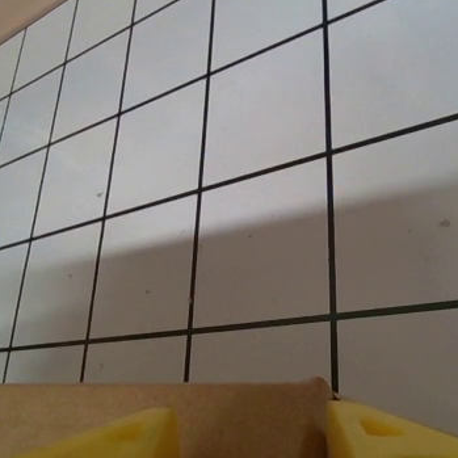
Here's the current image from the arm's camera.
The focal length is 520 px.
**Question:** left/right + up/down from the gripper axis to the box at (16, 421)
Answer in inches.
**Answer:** Left: 2.5 inches, down: 1.4 inches

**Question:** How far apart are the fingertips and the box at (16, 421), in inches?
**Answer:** Around 3.2 inches

